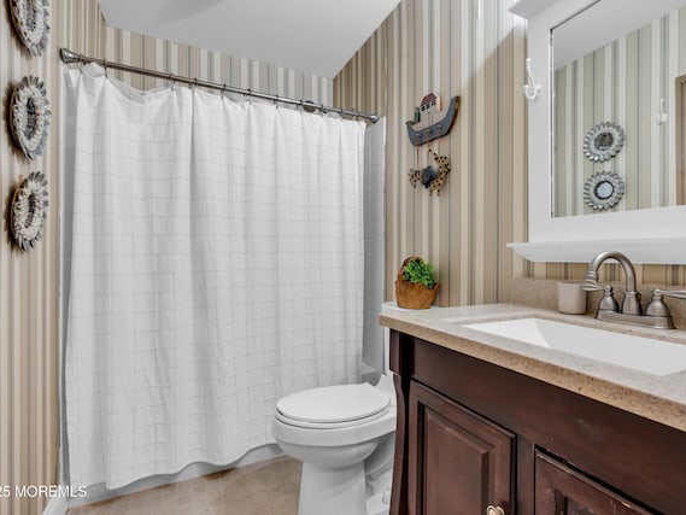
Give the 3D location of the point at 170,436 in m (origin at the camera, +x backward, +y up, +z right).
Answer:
(-1.80, -0.84, -0.81)

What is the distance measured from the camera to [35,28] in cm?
122

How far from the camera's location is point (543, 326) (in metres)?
1.02

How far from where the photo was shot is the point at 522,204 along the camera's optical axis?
129 cm

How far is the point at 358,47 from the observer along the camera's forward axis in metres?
2.41

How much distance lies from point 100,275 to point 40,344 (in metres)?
0.38

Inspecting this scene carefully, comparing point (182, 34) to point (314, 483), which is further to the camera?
point (182, 34)

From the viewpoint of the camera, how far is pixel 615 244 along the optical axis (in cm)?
94

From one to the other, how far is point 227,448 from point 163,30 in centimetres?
233

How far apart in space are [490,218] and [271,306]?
1.17 m

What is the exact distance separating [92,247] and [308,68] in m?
1.81

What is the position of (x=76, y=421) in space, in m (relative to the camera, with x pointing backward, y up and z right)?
(-1.64, -0.70, -1.13)

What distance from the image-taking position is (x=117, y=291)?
170 centimetres

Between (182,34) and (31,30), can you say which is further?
(182,34)

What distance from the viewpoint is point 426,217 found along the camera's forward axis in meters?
1.78

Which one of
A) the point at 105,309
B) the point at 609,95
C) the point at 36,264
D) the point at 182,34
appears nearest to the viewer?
the point at 609,95

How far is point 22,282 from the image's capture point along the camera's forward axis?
1210mm

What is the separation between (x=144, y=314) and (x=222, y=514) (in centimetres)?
93

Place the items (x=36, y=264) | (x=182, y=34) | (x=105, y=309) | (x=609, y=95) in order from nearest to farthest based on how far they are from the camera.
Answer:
(x=609, y=95) → (x=36, y=264) → (x=105, y=309) → (x=182, y=34)

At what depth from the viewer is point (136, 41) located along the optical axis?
2.30m

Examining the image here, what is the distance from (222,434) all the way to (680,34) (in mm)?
2208

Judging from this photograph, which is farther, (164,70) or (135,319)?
(164,70)

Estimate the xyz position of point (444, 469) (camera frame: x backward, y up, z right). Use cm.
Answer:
(-84, -47, 23)
